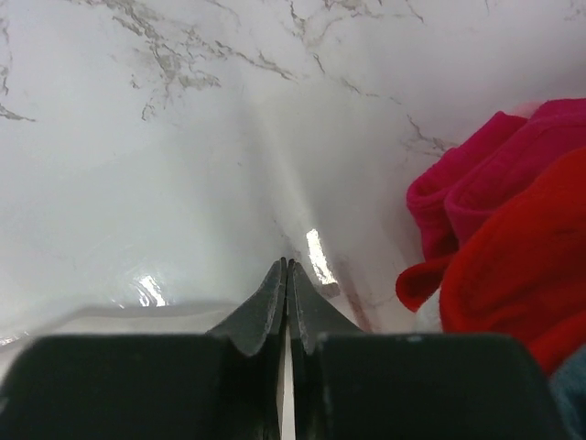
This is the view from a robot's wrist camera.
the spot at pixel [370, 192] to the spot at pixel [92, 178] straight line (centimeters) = 11
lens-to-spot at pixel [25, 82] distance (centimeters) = 13
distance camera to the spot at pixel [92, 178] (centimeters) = 14
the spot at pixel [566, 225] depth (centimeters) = 8
